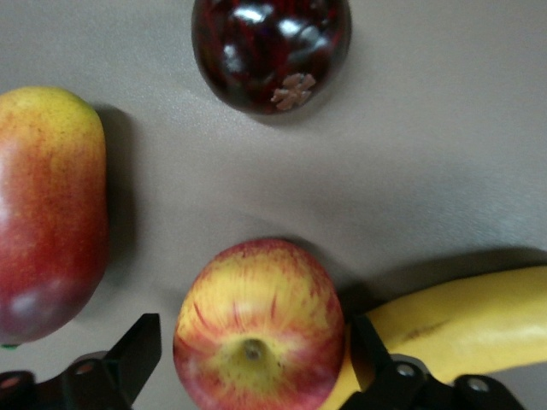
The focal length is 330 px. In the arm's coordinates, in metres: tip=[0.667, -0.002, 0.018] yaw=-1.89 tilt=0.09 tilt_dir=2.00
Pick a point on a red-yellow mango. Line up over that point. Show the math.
Red-yellow mango: pixel (47, 213)
Where the gripper would land: (255, 333)
Gap right in the picture: about -0.080 m
Gap up in the picture: about 0.066 m
Picture right, in the arm's axes = (cos(yaw), sin(yaw)) = (cos(-1.89), sin(-1.89)) = (-0.314, -0.949)
Picture up, in the arm's axes = (-sin(yaw), cos(yaw)) = (0.949, -0.314)
Move = gap right * picture right + gap up * picture up = -0.080 * (-0.314, -0.949) + 0.066 * (0.949, -0.314) = (0.088, 0.055) m
New position = tip + move = (0.667, -0.002) + (0.088, 0.055) = (0.755, 0.053) m
Length of the move = sqrt(0.088^2 + 0.055^2) = 0.104 m
Lined up before moving (within 0.02 m)? 0.104 >= 0.02, so no
